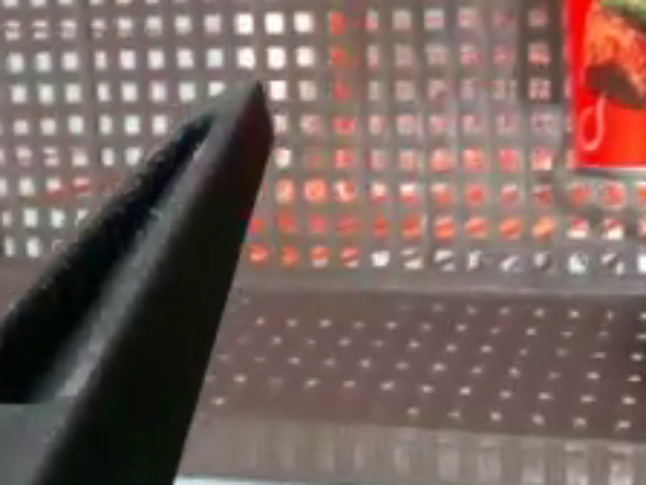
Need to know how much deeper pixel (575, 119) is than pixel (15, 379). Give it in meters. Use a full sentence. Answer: Behind pixel (15, 379), at a greater camera distance, sits pixel (575, 119), by 0.141 m.
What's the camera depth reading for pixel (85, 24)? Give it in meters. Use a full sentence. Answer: The distance from the camera to pixel (85, 24) is 0.353 m.
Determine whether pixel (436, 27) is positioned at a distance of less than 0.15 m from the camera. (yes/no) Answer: No.
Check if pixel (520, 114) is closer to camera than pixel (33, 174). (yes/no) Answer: Yes.
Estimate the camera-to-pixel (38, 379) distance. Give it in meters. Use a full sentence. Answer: The camera sees pixel (38, 379) at a depth of 0.097 m.
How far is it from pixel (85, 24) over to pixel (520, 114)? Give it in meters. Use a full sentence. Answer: Measured point to point, pixel (85, 24) and pixel (520, 114) are 0.156 m apart.
